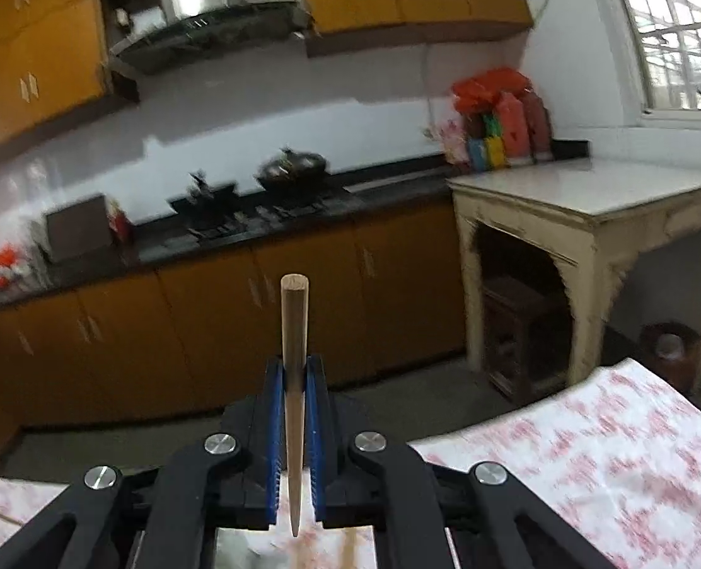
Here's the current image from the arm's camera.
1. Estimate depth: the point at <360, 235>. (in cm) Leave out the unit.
143.6
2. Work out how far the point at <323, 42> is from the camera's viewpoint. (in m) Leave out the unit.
1.487
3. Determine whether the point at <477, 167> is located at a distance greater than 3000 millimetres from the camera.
no
